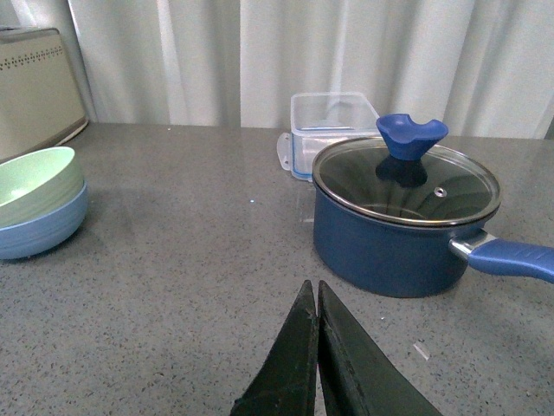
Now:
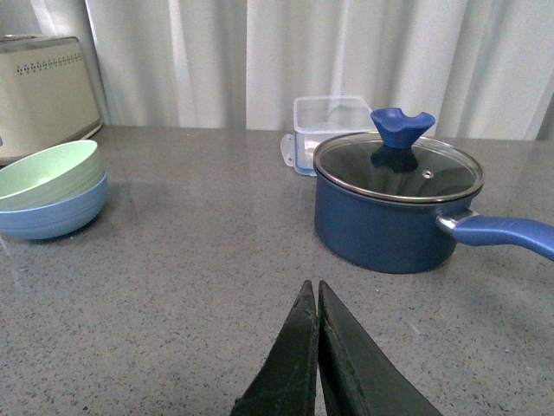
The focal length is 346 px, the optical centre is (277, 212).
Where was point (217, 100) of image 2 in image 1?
[210, 96]
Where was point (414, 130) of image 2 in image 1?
[425, 142]
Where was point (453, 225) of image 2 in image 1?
[467, 251]
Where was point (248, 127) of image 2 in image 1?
[242, 125]
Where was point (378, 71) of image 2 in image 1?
[380, 66]
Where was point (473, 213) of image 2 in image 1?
[489, 235]
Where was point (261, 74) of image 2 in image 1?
[256, 68]
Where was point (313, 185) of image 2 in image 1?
[312, 193]
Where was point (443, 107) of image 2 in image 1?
[449, 104]
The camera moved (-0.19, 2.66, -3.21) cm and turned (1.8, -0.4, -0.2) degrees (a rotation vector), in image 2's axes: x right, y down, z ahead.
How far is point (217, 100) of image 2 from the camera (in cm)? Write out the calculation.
In image 1: (210, 96)
Lens distortion: small
Corrected for the turn = (210, 96) rotated by (-1.8, 0.4, 0.2) degrees = (214, 108)
Shift in y = 108 - 100 = 8 px, too small to triangulate
Depth: about 70.6 cm
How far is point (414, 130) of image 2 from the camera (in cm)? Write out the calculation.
In image 1: (425, 142)
Lens distortion: small
Corrected for the turn = (425, 142) rotated by (-1.8, 0.4, 0.2) degrees = (427, 154)
Shift in y = 154 - 130 = 24 px
Pixels from centre = 154 - 212 = -58 px
Depth = (focal length * move down - pixels from centre * move ahead) / shift = (346 * 2.66 - (-58) * (-3.21)) / 24 = (920.36 - 186.18) / 24 = 734.18 / 24 = 30.6 cm
